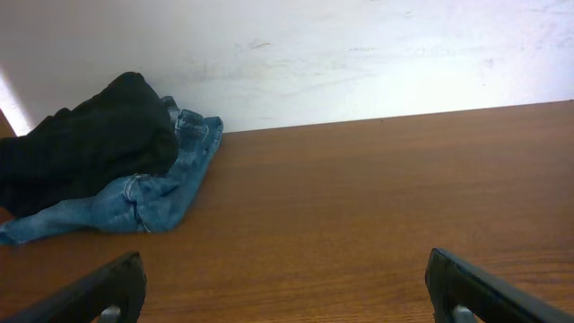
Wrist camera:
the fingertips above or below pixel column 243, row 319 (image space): above
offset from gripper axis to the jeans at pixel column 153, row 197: left by 16.2cm, down by 12.1cm
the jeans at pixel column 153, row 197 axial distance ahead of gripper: 22.5cm
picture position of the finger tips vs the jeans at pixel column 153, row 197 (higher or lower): lower
